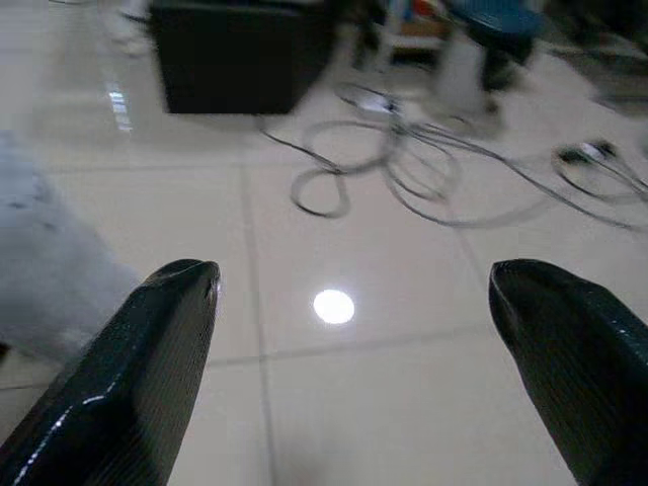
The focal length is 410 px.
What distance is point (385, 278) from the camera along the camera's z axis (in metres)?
0.941

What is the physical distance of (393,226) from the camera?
3.383 ft

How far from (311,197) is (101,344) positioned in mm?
999

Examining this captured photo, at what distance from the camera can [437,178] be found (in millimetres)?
1153

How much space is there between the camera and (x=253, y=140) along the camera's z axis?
115.2 centimetres

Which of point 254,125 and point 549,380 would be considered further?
point 254,125

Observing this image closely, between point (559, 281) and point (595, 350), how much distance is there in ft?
0.058

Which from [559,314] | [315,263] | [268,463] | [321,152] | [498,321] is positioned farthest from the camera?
[321,152]

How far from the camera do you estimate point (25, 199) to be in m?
0.547

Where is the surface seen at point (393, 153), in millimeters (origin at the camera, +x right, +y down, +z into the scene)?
(205, -252, 1190)

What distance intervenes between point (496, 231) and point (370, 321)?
1.443 feet

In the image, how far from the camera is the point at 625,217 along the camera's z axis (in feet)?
3.783

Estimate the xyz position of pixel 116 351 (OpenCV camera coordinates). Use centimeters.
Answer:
(-3.0, 1.6, 6.1)

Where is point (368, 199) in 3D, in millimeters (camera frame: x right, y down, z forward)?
(118, -106, 1072)

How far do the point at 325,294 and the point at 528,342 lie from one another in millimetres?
823

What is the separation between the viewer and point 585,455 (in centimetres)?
7.0

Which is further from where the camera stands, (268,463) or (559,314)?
(268,463)

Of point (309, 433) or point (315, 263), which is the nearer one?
point (309, 433)

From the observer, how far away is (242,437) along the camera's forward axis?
717 mm

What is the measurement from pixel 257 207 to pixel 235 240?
111 millimetres

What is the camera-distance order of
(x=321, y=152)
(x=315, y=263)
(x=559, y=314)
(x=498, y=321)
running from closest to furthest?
(x=559, y=314) < (x=498, y=321) < (x=315, y=263) < (x=321, y=152)

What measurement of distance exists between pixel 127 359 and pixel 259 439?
74.0cm

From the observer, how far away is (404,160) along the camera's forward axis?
1.179 m
